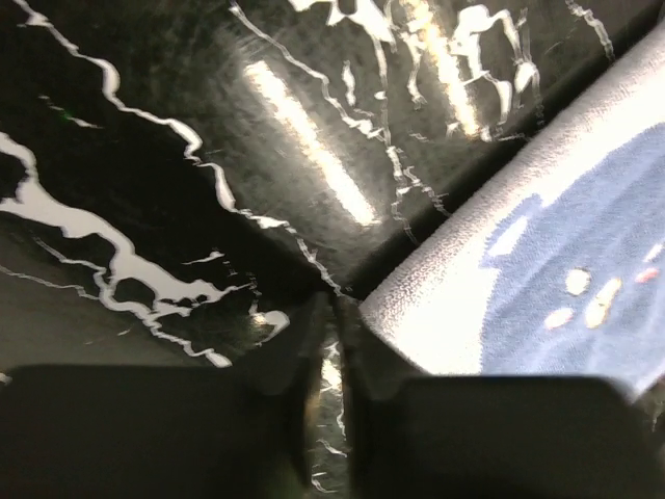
Tell me how far into the scene the point at (9, 254) sits, measured from the camera. Measure in inches. Format: JSON
Answer: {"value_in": 4.2}
What distance is the point at (523, 377) from the camera at, in inches? Format: JSON
Answer: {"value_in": 1.3}
depth of the point at (175, 99)
Measure in inches. Format: JSON
Answer: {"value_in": 4.2}
